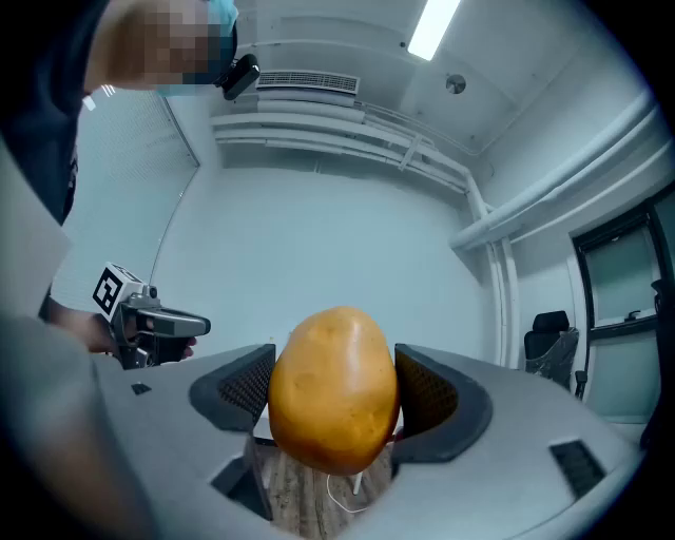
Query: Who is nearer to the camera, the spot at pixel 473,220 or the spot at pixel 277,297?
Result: The spot at pixel 277,297 is nearer the lens.
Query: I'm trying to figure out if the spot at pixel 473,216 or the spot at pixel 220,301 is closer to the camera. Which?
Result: The spot at pixel 220,301 is in front.
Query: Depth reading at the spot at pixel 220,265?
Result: It's 4 feet away.
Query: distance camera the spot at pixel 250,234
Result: 4 feet.
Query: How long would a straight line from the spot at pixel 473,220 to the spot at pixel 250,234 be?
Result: approx 9 feet
